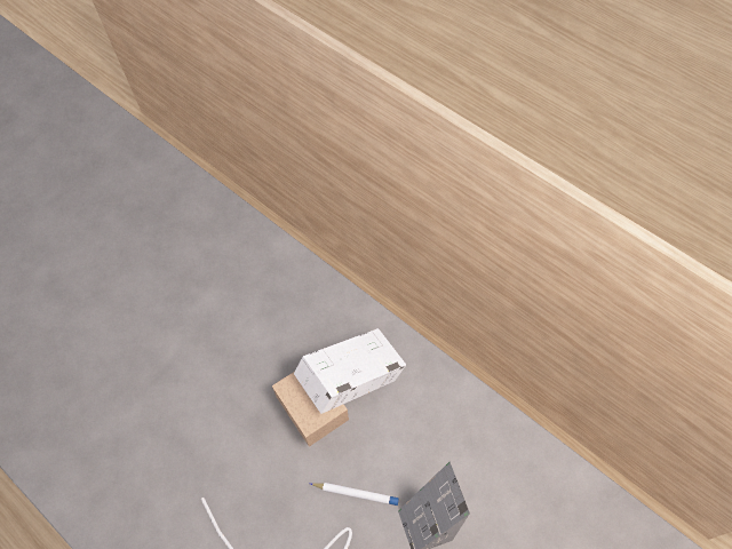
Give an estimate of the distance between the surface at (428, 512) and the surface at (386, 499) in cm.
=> 10.9
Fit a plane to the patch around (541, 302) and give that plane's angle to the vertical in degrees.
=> 0
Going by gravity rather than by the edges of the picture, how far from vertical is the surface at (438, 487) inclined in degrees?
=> 15
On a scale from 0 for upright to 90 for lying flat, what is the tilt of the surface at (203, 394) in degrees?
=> 90
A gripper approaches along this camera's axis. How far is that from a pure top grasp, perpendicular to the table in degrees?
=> 29
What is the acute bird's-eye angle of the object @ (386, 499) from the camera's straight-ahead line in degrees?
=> 77
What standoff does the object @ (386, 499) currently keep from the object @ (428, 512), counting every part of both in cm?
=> 0.6
